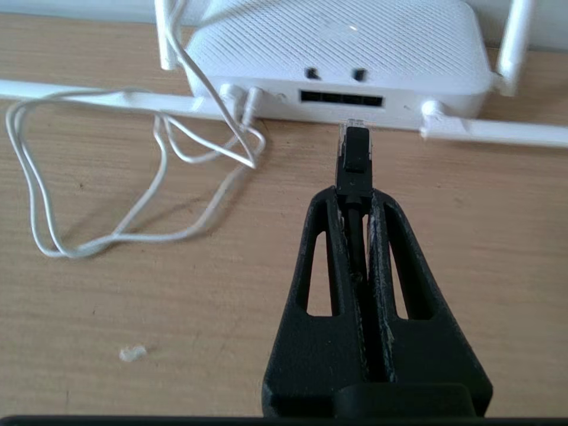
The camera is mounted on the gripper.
- Could you figure out which of the router at (x=331, y=44) and the desk at (x=532, y=267) is farther away? Reply in plain English.
- Farther: the router
- please estimate depth for the spot at (x=160, y=31)
(Unit: centimeters) Reply in plain English.
- 27.4 cm, roughly.
- Could you work out the distance between the fallen antenna at (x=561, y=138) and the desk at (x=532, y=267) in centimeters? Reply in plain English.
- Estimated: 8.4 cm.
